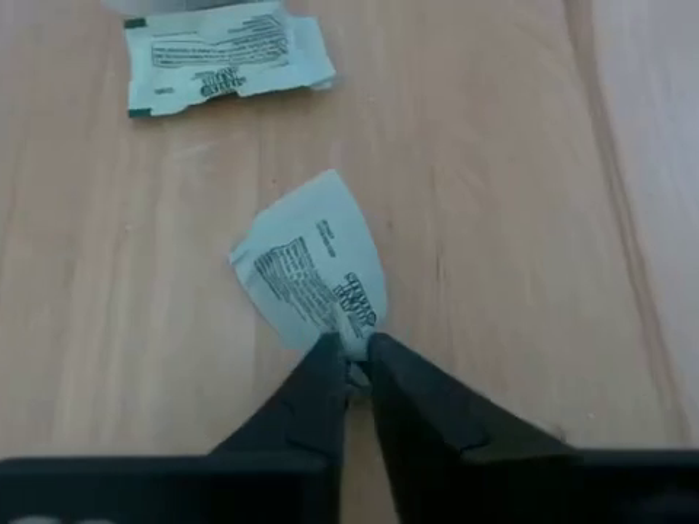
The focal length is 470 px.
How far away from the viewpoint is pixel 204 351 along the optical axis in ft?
0.36

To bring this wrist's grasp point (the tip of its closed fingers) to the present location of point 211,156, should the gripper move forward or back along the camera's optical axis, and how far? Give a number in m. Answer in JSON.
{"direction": "forward", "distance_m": 0.020}

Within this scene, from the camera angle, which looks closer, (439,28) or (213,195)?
(213,195)

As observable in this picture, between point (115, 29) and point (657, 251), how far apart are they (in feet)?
0.56

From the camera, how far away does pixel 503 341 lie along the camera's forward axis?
4.73 inches

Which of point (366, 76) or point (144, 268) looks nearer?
point (144, 268)

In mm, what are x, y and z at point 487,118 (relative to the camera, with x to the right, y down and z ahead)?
(40, -42, 141)

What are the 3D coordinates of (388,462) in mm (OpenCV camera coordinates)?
(7, 38, 90)

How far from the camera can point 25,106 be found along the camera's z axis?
0.427 ft

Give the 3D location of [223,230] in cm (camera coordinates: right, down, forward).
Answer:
(-3.4, -0.8, 12.3)

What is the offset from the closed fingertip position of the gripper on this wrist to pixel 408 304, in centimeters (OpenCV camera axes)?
(1.4, -0.9, 1.1)

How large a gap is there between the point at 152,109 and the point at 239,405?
87 millimetres

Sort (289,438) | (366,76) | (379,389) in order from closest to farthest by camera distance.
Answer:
(289,438)
(379,389)
(366,76)

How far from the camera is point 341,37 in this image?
147 mm

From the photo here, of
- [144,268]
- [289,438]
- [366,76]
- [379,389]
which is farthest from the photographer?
[366,76]

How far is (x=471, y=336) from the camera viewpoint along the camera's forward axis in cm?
12.0

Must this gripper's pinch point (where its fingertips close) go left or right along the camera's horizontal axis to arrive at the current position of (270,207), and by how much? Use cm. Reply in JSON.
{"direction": "left", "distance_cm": 2.2}

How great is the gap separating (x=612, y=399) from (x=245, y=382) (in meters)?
0.09

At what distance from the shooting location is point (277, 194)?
128mm

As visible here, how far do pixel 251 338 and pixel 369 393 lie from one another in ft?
0.10

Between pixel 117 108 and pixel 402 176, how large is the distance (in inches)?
3.36

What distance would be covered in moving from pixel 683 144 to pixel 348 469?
0.13 m

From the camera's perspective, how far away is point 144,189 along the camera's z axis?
12.5 cm

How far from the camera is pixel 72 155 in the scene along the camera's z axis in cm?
12.6

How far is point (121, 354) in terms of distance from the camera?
4.34 inches

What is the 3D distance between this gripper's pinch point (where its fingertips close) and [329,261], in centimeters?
2.1
